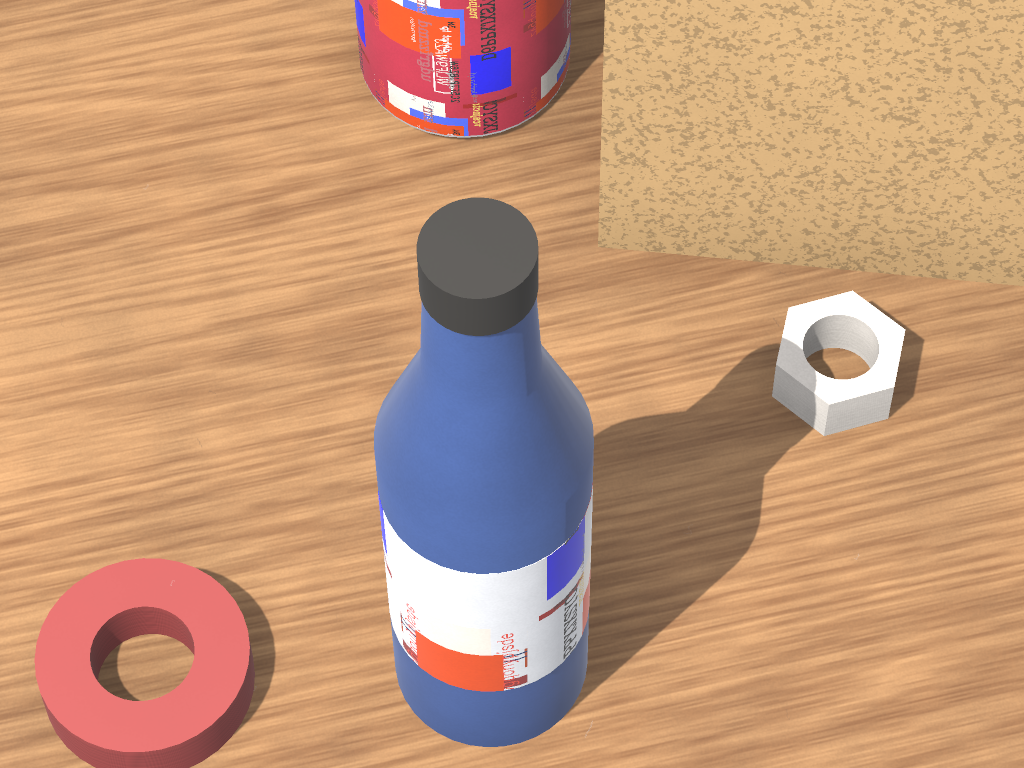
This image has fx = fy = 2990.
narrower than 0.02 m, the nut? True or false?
False.
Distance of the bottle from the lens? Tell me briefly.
Along the camera's viewing axis, the bottle is 0.790 m out.
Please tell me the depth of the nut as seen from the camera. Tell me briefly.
The nut is at a depth of 0.982 m.
